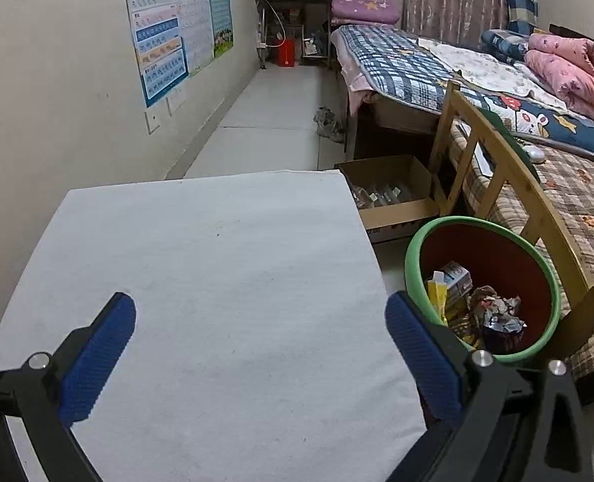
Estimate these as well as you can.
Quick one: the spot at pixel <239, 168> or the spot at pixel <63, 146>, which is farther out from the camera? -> The spot at pixel <239, 168>
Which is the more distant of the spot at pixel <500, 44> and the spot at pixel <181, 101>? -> The spot at pixel <500, 44>
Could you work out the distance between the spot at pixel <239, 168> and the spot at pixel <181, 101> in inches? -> 16 inches
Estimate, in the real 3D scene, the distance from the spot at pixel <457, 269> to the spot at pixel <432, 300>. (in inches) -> 4 inches
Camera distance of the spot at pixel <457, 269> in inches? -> 18 inches
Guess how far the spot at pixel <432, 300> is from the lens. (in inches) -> 16 inches
